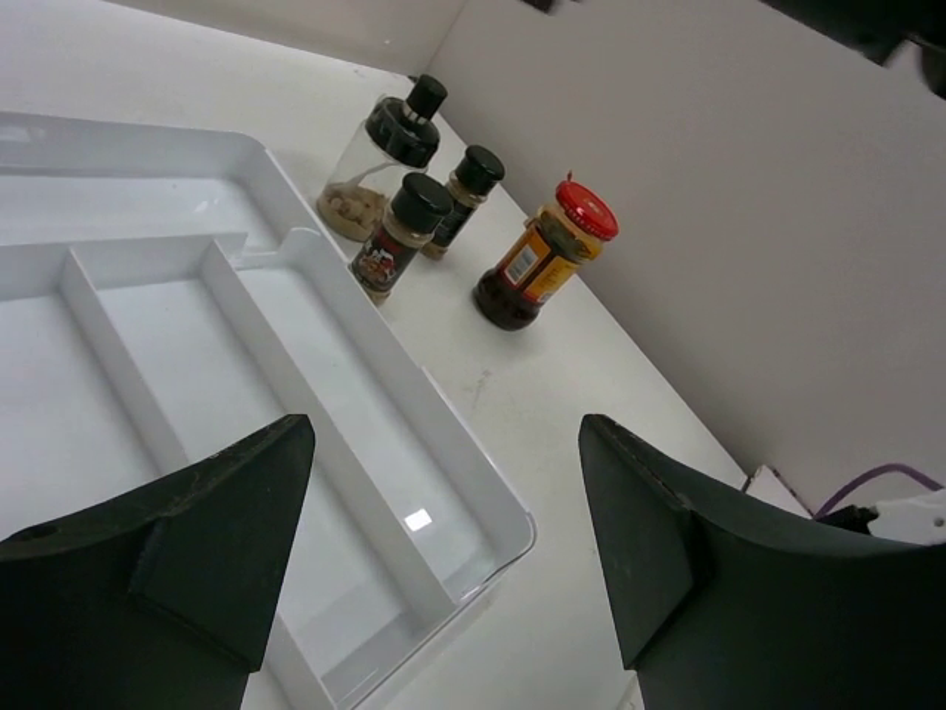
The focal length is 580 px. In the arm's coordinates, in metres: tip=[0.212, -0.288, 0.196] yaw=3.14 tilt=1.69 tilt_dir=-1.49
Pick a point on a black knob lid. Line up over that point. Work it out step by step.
Black knob lid: at (388, 156)
Spot straight below the gripper: (224, 656)
Gap right in the picture ~ -0.009 m, ignoring height (the point only appears right of the landing spot because of the viewpoint)
Gap up in the picture ~ 0.337 m
Picture right, in the arm's axes = (cos(yaw), sin(yaw)) = (cos(3.14), sin(3.14)) = (-1.000, 0.002)
Picture up, in the arm's axes = (-sin(yaw), cos(yaw)) = (-0.002, -1.000)
Move = gap right * picture right + gap up * picture up = -0.009 * (-1.000, 0.002) + 0.337 * (-0.002, -1.000) = (0.008, -0.337) m
Target = tip + move = (0.212, -0.288) + (0.008, -0.337) = (0.220, -0.625) m
Distance to move = sqrt(0.008**2 + (-0.337)**2) = 0.337 m
Lined up before the move (within 0.02 m)? 0.337 >= 0.02, so no
